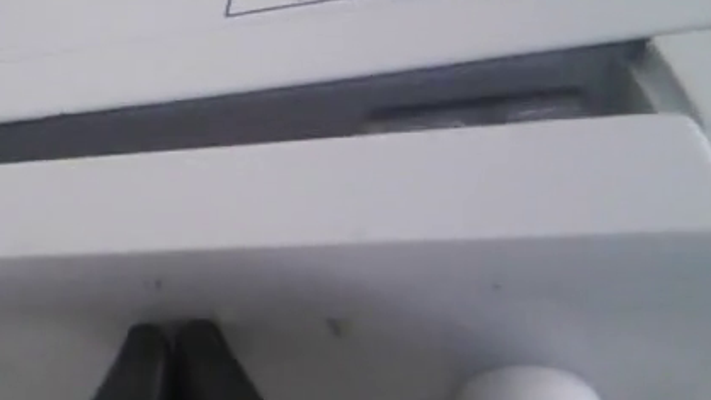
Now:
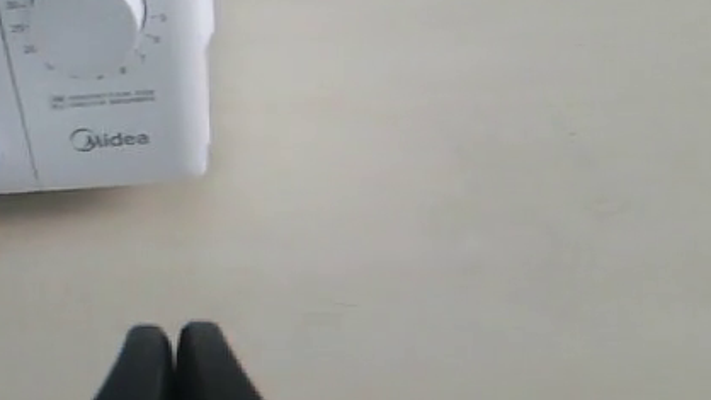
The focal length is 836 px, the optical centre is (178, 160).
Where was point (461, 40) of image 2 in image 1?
out of view
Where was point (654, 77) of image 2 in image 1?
out of view
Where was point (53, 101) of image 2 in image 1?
out of view
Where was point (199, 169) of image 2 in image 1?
out of view
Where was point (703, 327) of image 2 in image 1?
out of view
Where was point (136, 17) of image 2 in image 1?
out of view
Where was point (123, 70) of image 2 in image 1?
out of view
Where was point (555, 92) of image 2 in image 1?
out of view
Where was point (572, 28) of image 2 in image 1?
out of view
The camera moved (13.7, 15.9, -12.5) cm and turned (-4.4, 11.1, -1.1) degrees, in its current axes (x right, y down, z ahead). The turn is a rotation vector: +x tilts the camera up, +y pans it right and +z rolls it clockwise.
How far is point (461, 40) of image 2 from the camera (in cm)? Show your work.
Match in image 1: out of view, so can't triangulate
Estimated depth ≈ 51.2 cm
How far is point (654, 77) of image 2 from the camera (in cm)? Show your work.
Match in image 1: out of view, so can't triangulate
Estimated depth ≈ 45.9 cm
